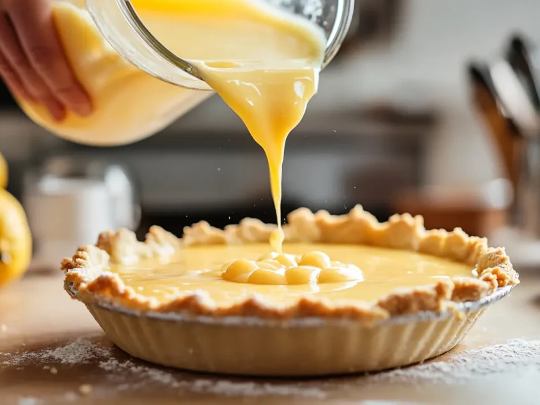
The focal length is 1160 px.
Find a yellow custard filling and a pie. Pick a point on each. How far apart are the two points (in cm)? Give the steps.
Yellow custard filling: pixel (334, 283), depth ≈ 62.5 cm
Pie: pixel (292, 294), depth ≈ 60.1 cm
Offset across the image ≈ 2.4 cm
Depth offset = 62.5 - 60.1 = 2.4 cm
Total distance = √(offset across the image² + depth offset²) = √(2.4² + 2.4²) = 3.4 cm
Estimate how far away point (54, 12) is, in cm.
70.6
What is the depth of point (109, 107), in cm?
73.1
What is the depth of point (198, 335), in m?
0.56
